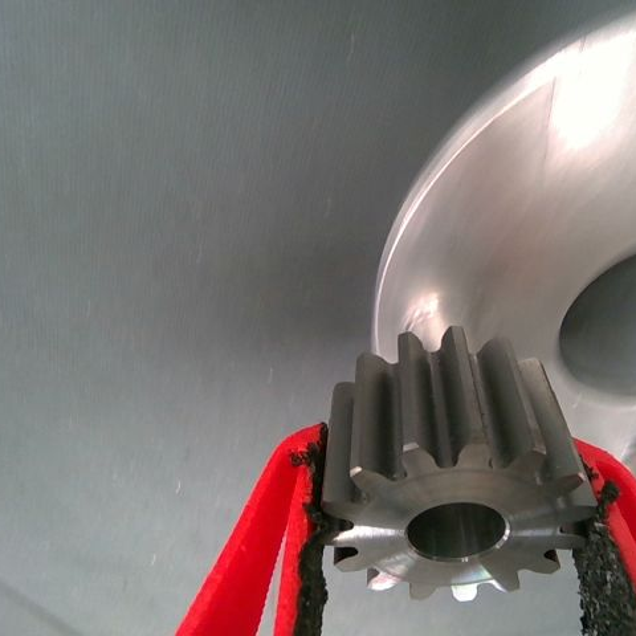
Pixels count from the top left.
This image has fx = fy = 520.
Is the width of the toothed steel gear at x=459, y=489 above 20 millimeters? True or false?

true

How much distance separates the camera from the toothed steel gear at x=459, y=489?

That's 74 millimeters.

